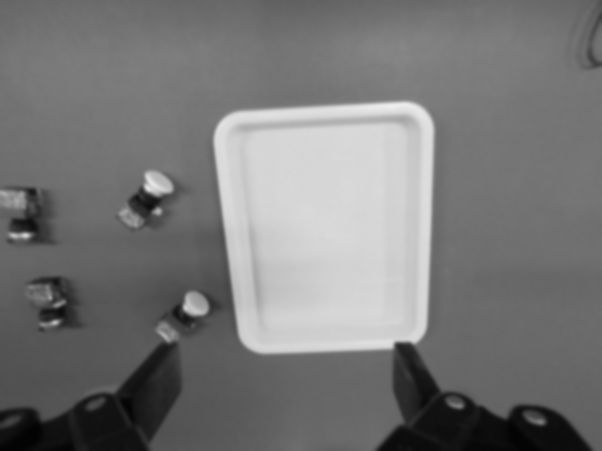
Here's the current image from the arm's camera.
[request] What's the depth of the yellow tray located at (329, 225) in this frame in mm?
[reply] 496 mm
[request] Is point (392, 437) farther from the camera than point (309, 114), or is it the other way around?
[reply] Point (309, 114)
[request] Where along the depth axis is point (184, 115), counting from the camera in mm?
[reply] 462 mm
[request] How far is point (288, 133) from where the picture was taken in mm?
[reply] 462 mm
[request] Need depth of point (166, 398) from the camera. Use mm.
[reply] 139 mm
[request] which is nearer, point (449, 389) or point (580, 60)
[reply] Point (580, 60)
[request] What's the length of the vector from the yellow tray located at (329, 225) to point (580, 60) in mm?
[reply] 362 mm
